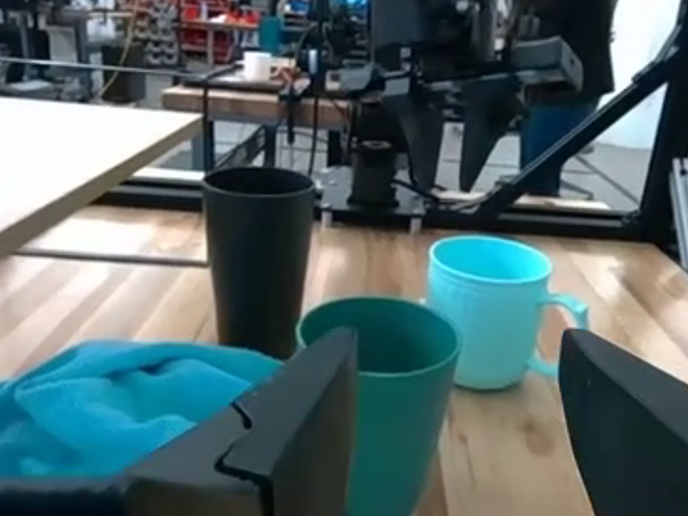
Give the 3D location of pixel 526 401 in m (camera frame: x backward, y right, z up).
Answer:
(-0.417, 0.128, -0.100)

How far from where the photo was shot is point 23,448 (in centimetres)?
32.8

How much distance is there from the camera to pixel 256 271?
1.376ft

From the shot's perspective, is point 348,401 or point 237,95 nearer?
point 348,401

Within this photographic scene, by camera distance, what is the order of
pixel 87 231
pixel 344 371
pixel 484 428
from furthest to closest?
pixel 87 231, pixel 484 428, pixel 344 371

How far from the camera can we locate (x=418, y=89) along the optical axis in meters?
0.487

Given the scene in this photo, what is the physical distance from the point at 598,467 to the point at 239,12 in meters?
5.258

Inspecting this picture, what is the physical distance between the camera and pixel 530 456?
0.364 metres

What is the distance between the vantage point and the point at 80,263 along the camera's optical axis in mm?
609

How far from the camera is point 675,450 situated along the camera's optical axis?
0.217ft

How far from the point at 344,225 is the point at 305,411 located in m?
0.675

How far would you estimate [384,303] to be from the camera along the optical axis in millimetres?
326

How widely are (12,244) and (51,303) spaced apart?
0.264 m

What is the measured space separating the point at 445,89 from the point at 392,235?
10.58 inches

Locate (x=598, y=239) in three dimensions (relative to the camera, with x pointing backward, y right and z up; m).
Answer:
(-0.749, 0.325, 0.024)

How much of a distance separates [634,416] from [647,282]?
2.040 ft

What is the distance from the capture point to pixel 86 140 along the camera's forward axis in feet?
1.425

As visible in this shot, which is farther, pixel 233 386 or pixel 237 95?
pixel 237 95

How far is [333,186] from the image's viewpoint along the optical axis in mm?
819

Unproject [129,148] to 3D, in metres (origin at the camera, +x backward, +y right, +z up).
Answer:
(-0.420, -0.139, 0.072)

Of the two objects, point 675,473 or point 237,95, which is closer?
point 675,473

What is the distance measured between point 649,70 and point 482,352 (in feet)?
1.543

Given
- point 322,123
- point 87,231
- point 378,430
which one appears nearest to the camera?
point 378,430
